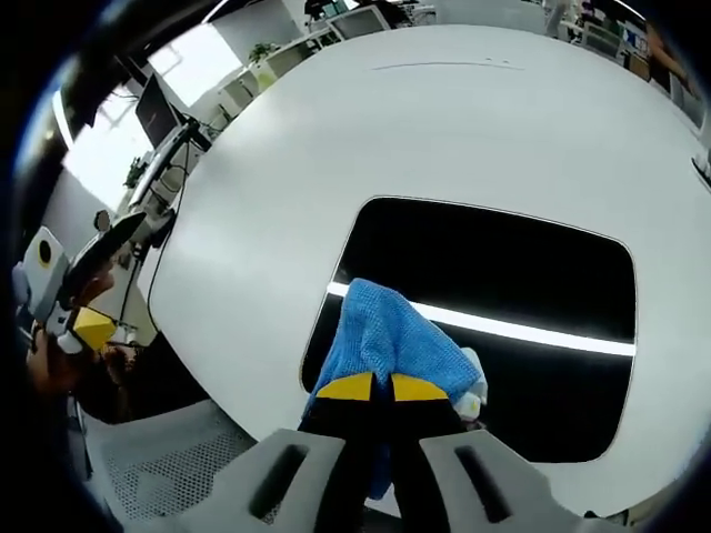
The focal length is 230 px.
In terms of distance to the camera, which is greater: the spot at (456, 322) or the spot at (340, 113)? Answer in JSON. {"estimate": "spot at (340, 113)"}
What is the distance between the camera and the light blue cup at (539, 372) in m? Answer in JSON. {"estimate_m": null}
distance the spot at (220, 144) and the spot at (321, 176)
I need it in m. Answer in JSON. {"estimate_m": 0.489}
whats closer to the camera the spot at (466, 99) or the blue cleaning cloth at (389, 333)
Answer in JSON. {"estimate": "blue cleaning cloth at (389, 333)"}
